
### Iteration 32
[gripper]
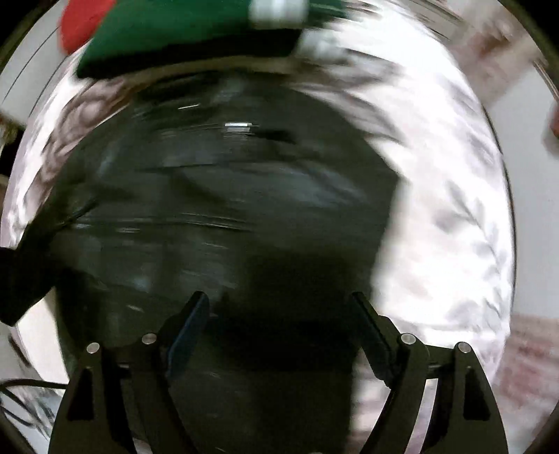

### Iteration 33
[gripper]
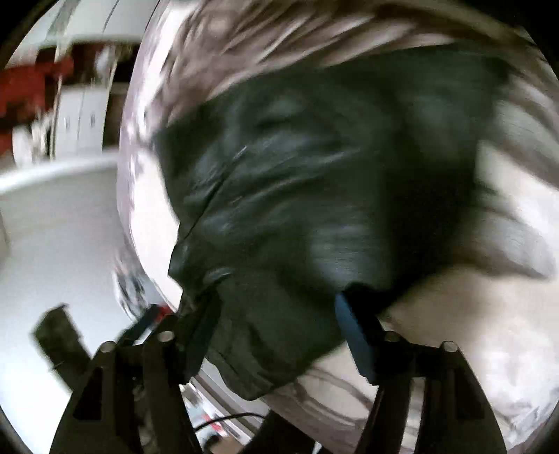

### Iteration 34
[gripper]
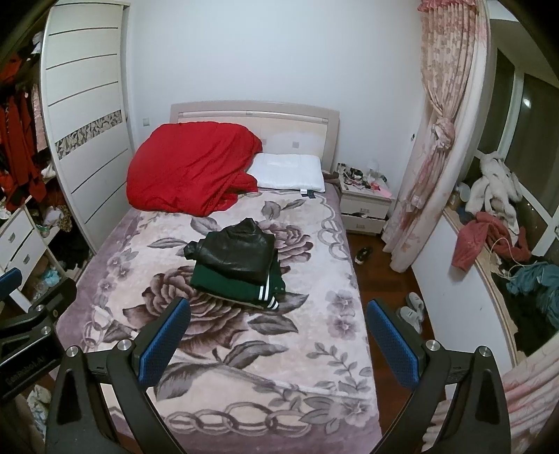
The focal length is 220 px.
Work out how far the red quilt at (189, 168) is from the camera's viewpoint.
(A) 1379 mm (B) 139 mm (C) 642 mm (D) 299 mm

A

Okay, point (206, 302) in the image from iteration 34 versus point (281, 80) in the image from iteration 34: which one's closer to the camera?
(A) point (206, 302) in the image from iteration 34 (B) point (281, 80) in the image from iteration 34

A

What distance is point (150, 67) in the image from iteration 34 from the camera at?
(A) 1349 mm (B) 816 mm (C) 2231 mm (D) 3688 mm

A

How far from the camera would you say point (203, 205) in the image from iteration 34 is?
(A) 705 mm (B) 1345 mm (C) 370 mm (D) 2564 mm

B

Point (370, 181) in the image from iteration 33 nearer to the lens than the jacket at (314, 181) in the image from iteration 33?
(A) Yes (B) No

A

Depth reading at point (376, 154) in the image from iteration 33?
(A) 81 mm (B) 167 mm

B

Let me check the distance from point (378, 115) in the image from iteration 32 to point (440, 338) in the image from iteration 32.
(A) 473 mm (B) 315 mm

B

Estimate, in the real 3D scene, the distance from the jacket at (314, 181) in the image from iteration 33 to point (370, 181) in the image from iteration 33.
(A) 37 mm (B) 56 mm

B

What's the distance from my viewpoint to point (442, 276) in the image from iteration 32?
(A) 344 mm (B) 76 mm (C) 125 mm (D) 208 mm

D

